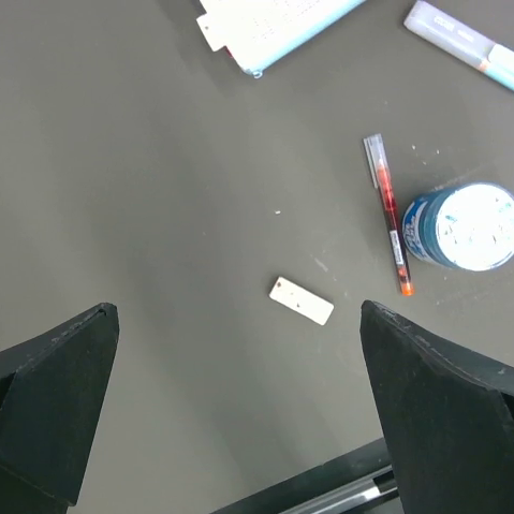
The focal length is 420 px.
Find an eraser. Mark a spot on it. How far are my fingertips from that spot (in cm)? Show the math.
Where the fingertips would meet: pixel (236, 312), depth: about 14.9 cm
Eraser: pixel (287, 292), depth: about 36.5 cm
Forward = object depth - fingertip depth = 36.5 - 14.9 = 21.6 cm
Right of the fingertips: about 4.5 cm
Down from the fingertips: about 1.0 cm
Distance = sqrt(forward^2 + right^2 + down^2) = sqrt(21.6^2 + 4.5^2 + 1.0^2) = 22.1 cm
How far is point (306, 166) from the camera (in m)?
0.366
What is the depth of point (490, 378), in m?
0.080
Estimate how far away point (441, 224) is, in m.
0.296
